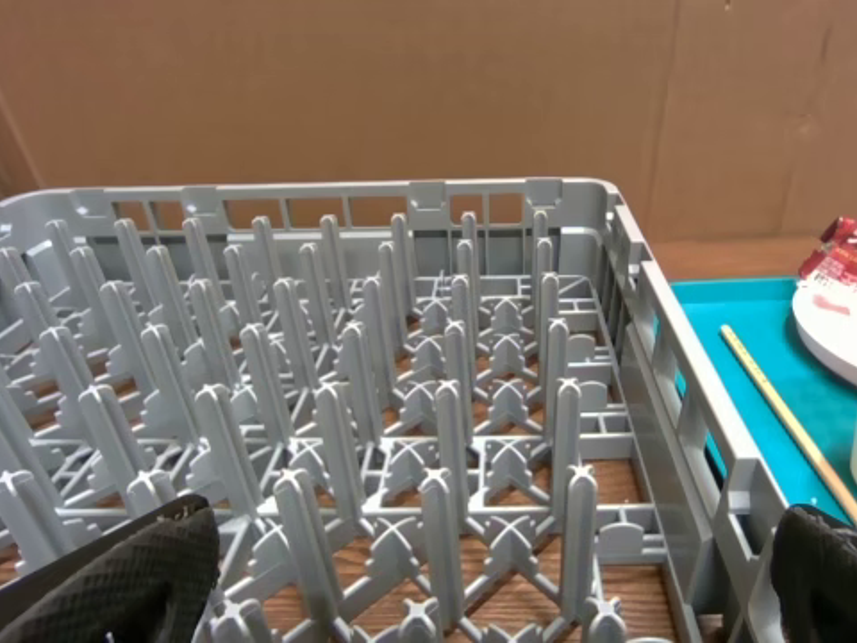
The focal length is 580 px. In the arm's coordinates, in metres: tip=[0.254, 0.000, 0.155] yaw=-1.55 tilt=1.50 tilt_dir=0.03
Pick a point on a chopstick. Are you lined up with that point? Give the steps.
Chopstick: at (811, 452)
Going straight down, the gripper lands: below the picture
Offset right in the picture ≈ 0.179 m
Offset up in the picture ≈ 0.186 m
Picture right, in the arm's axes = (cos(yaw), sin(yaw)) = (cos(-1.55), sin(-1.55)) = (0.021, -1.000)
Picture up, in the arm's axes = (-sin(yaw), cos(yaw)) = (1.000, 0.021)
Move = offset right × picture right + offset up × picture up = 0.179 × (0.021, -1.000) + 0.186 × (1.000, 0.021) = (0.190, -0.175) m
Goal = tip + move = (0.254, 0.000) + (0.190, -0.175) = (0.444, -0.175) m
Distance to move = √(0.190² + (-0.175)²) = 0.258 m
Lined up (within 0.02 m)? 0.258 ≥ 0.02, so no
